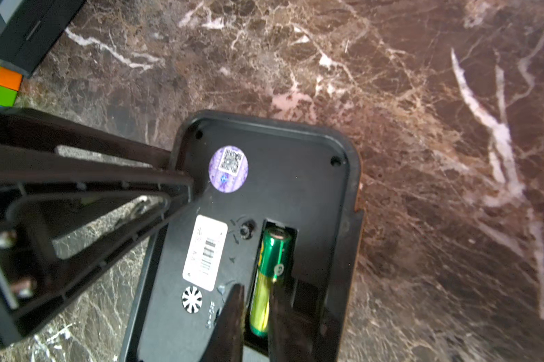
[request] For the green battery near column 276, row 242 to reach the location of the round purple sticker near column 228, row 166, what distances along the camera's left/right, up/down and forward/back are needed?
A) left by 24 mm, up by 32 mm and forward by 18 mm
B) left by 24 mm, down by 32 mm and forward by 18 mm
C) right by 24 mm, down by 32 mm and forward by 18 mm
D) right by 24 mm, up by 32 mm and forward by 18 mm
[reply] A
[request] Is the round purple sticker skinnier than 10 mm?
A) No
B) Yes
[reply] A
